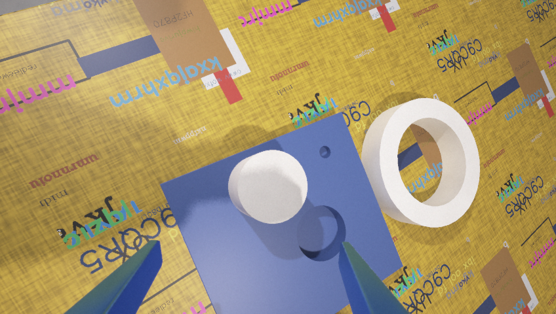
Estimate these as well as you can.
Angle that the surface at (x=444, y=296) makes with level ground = 0 deg
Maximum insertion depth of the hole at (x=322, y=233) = 1.2cm
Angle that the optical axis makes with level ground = 70 deg
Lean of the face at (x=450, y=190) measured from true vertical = 0 deg
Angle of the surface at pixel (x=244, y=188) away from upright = 90 deg
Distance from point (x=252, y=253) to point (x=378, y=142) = 13.0cm
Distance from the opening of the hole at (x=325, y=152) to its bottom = 0.5cm
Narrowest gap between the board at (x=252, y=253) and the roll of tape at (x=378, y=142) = 0.5cm
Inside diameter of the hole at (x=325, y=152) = 1.0cm
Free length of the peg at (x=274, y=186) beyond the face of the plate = 3.4cm
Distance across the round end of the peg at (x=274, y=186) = 4.3cm
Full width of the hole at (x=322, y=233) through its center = 4.1cm
